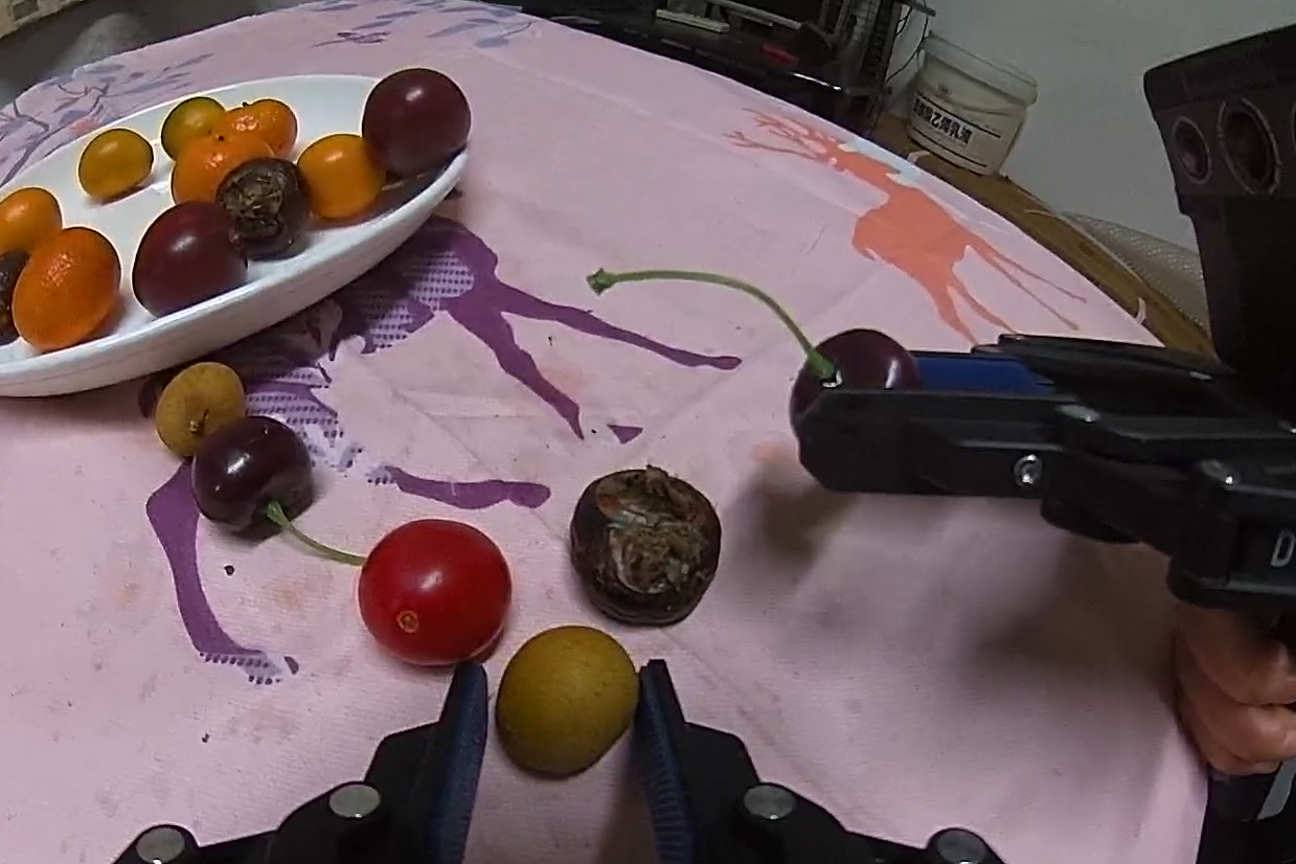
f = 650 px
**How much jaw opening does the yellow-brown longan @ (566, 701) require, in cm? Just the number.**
3.0

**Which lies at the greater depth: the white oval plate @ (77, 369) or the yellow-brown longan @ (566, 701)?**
white oval plate

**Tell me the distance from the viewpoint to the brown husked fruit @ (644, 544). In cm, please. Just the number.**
13.3

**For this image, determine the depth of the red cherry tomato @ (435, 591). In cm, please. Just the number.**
11.4

